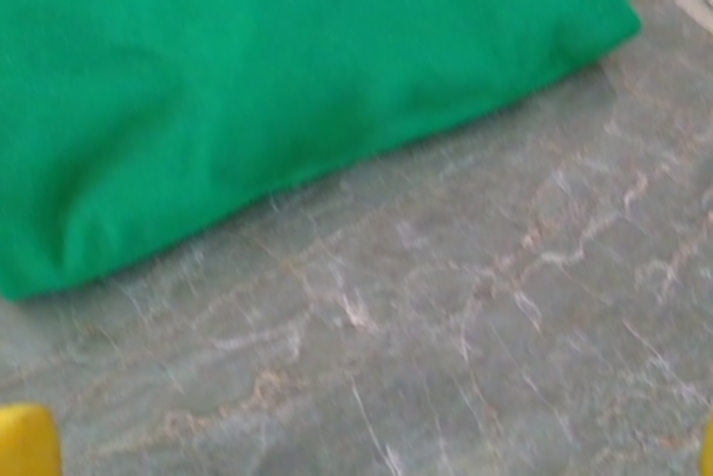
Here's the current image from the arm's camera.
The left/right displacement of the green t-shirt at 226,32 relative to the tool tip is 5 cm left.
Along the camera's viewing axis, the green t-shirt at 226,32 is 20 cm out.
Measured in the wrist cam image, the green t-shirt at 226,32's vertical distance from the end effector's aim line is 3 cm up.
